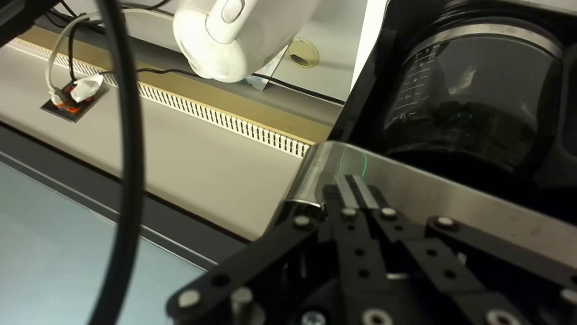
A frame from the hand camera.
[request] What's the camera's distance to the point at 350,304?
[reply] 77 mm
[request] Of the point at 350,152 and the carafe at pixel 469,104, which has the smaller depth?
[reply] The point at 350,152
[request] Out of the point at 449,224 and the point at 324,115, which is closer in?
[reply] The point at 449,224
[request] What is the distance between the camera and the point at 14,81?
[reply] 830 mm
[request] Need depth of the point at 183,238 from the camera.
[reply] 595 mm
